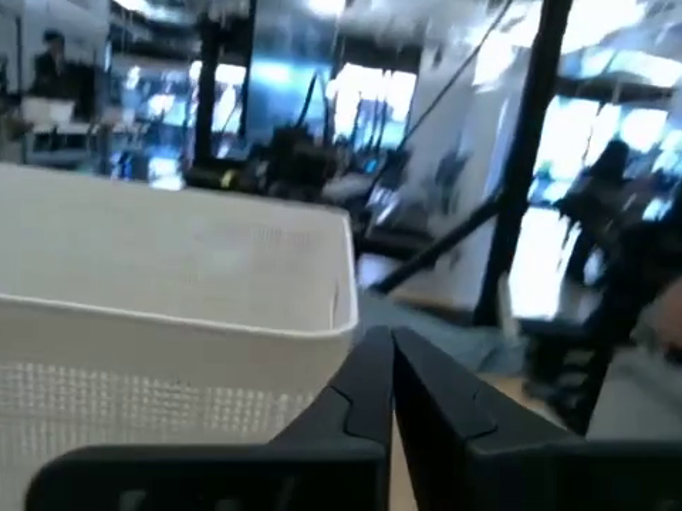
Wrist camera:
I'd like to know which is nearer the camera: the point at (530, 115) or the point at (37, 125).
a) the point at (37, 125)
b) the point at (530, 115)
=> b
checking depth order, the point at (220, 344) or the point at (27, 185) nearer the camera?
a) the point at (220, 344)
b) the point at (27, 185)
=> a
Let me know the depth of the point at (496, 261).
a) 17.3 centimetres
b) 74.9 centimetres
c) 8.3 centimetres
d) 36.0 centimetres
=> b
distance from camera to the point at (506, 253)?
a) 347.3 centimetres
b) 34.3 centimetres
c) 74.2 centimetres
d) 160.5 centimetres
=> c
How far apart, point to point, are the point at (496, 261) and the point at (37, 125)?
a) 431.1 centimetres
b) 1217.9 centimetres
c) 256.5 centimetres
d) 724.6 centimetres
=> a
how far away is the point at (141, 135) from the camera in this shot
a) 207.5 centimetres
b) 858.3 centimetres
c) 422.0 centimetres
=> c
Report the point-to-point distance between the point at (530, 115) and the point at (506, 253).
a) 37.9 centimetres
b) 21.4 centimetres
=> b
